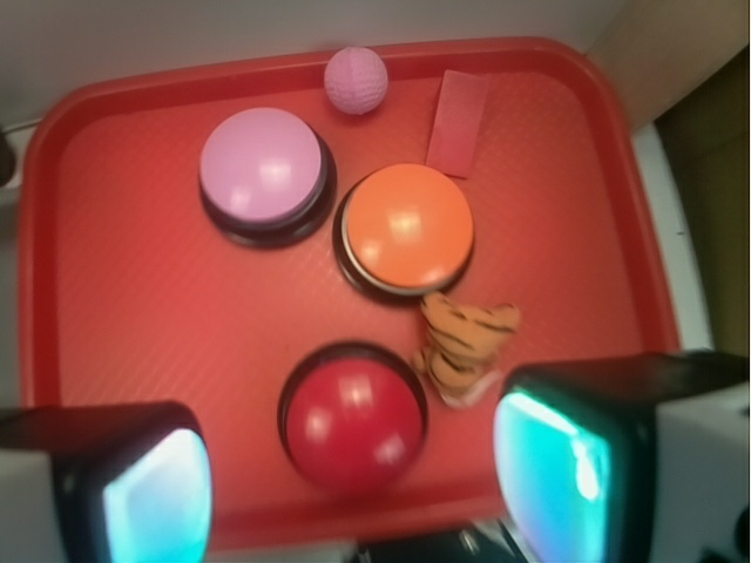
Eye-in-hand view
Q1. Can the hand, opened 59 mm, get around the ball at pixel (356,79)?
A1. yes

